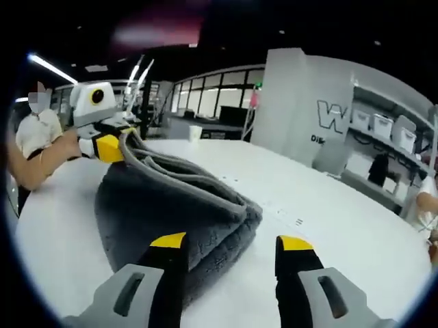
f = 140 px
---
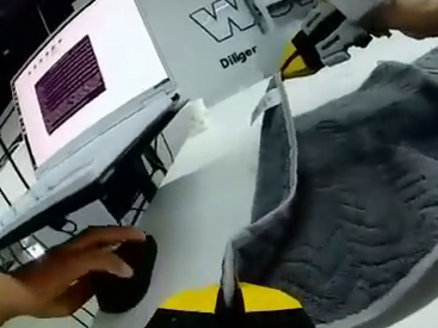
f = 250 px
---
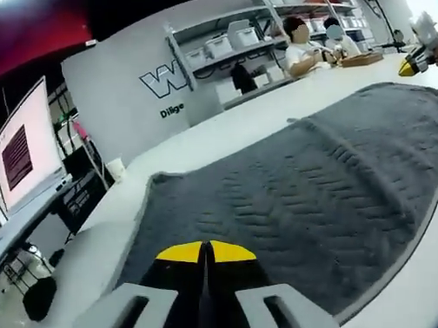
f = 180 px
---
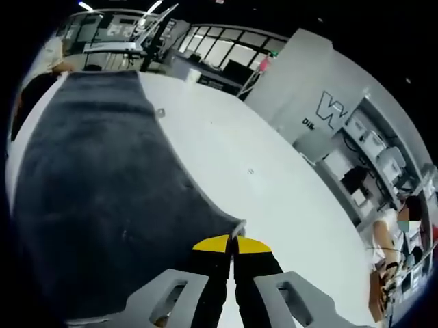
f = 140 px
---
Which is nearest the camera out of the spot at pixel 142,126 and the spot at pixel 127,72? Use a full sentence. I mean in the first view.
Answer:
Of the spot at pixel 127,72 and the spot at pixel 142,126, the one nearer the lens is the spot at pixel 142,126.
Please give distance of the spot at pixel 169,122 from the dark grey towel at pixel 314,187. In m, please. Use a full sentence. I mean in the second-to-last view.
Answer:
Measured point to point, the spot at pixel 169,122 and the dark grey towel at pixel 314,187 are 2.68 meters apart.
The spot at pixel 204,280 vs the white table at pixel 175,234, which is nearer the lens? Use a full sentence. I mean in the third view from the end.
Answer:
Between the spot at pixel 204,280 and the white table at pixel 175,234, the one closer to the camera is the spot at pixel 204,280.
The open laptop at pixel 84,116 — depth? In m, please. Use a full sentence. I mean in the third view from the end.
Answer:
In camera coordinates, the open laptop at pixel 84,116 has a depth of 0.37 meters.
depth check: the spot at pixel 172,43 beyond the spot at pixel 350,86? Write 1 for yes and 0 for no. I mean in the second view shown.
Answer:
1
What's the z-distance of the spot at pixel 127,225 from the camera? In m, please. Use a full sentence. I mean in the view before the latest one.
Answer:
The spot at pixel 127,225 has a depth from the camera of 0.28 meters.
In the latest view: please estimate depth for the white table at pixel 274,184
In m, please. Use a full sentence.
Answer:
The camera sees the white table at pixel 274,184 at a depth of 0.37 meters.
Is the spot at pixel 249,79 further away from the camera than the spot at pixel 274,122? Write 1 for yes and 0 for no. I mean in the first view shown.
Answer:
1
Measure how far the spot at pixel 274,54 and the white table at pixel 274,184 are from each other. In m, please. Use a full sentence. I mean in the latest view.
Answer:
The Euclidean distance from the spot at pixel 274,54 to the white table at pixel 274,184 measures 3.81 meters.
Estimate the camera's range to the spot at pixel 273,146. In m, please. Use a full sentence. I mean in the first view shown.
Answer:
The distance between the lens and the spot at pixel 273,146 is 2.71 meters.
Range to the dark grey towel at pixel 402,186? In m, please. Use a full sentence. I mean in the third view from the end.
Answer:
Looking through the camera, the dark grey towel at pixel 402,186 is about 0.15 meters away.
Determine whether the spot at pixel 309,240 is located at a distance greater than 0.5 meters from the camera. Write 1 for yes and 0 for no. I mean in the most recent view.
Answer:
0
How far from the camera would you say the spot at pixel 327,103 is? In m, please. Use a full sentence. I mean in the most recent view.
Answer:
The range from the camera to the spot at pixel 327,103 is 1.80 meters.
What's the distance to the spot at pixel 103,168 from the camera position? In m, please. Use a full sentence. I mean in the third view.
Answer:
The spot at pixel 103,168 is at a depth of 2.31 meters.
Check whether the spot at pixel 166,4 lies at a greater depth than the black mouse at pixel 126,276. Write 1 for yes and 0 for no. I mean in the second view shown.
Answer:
1
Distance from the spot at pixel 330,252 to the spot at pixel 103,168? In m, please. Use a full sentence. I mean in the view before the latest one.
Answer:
In the real scene, the spot at pixel 103,168 and the spot at pixel 330,252 are separated by 2.82 meters, point to point.
